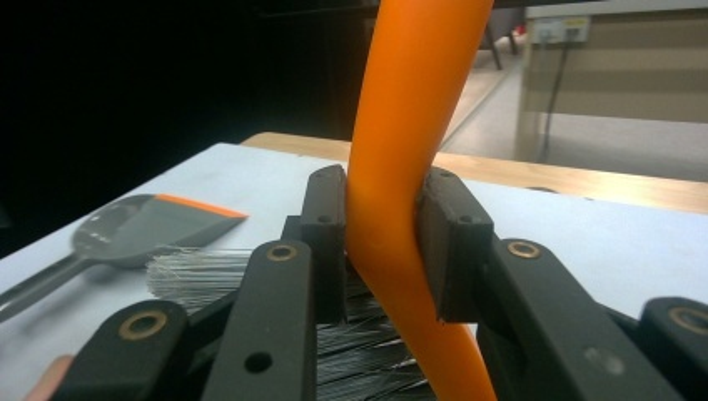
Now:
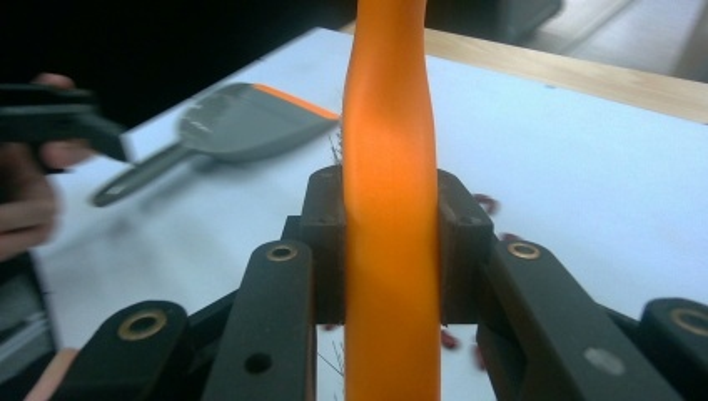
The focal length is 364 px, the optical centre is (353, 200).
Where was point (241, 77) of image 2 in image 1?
[142, 190]
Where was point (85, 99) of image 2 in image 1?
out of view
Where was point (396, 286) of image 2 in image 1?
moved
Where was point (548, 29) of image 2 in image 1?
hidden
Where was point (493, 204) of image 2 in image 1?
hidden
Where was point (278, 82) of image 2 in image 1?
[180, 191]
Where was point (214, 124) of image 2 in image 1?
[113, 234]
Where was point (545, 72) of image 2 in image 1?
hidden
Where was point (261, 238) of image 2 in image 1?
hidden
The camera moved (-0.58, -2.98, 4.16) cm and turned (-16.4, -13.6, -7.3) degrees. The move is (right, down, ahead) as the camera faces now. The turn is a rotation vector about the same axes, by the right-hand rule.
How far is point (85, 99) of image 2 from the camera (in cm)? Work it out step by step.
In image 1: out of view, so can't triangulate
Depth ≈ 24.9 cm
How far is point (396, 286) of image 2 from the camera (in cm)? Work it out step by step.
In image 1: it moved, so can't triangulate
Depth ≈ 7.5 cm
